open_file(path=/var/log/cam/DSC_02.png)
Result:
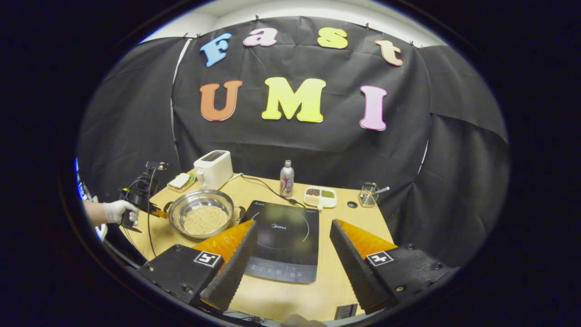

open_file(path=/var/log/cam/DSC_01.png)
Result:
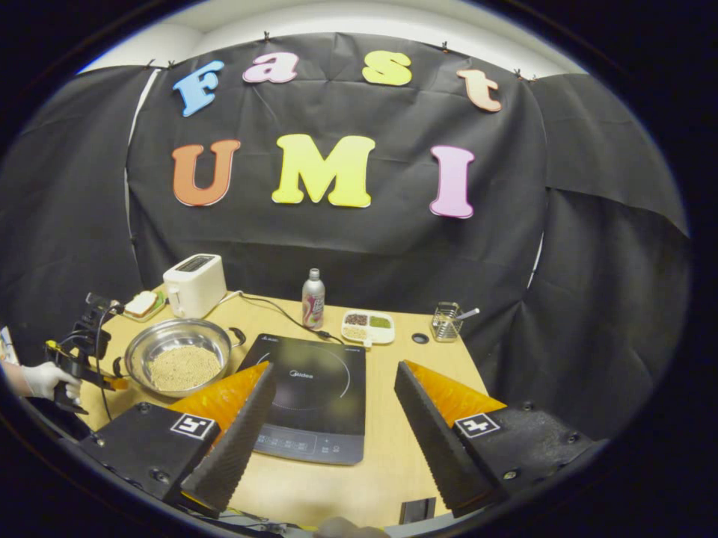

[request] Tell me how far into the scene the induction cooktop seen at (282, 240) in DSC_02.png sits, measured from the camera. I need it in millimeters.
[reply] approx. 385 millimetres
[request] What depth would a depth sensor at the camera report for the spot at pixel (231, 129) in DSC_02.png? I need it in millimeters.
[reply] approx. 854 millimetres
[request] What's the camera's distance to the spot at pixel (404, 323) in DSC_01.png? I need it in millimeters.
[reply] approx. 760 millimetres
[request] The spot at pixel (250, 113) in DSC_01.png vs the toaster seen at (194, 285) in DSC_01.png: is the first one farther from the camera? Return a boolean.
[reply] true
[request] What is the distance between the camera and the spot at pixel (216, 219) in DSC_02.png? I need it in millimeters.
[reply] approx. 454 millimetres
